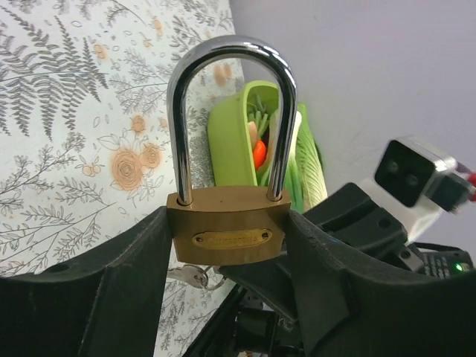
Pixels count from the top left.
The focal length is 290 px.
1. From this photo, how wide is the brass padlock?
around 1.8 in
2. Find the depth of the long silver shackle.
around 3.4 in
